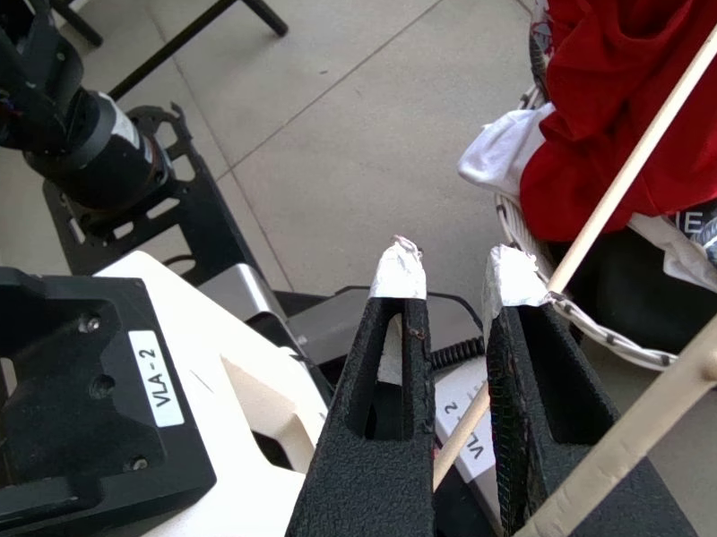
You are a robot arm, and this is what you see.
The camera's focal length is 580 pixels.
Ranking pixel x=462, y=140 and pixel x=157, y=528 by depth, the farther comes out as pixel x=462, y=140.
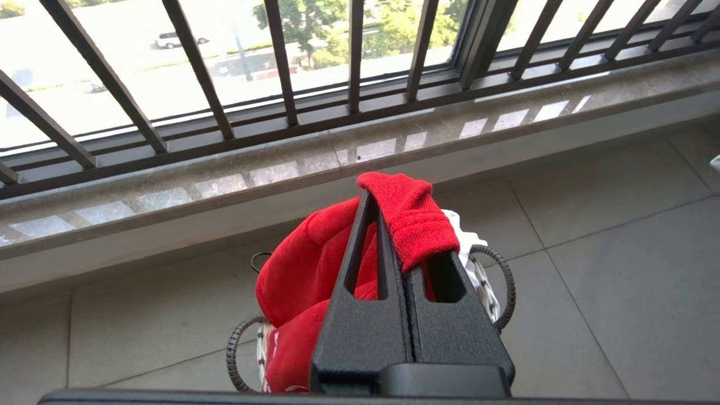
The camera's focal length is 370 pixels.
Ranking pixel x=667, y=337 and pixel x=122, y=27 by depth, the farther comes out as pixel x=667, y=337.
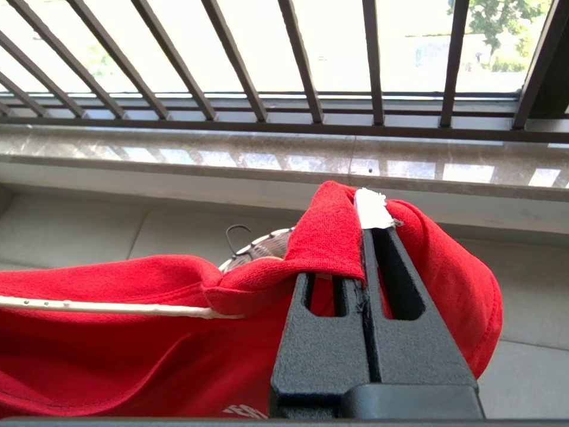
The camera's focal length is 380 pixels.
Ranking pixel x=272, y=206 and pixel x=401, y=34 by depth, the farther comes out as pixel x=272, y=206.
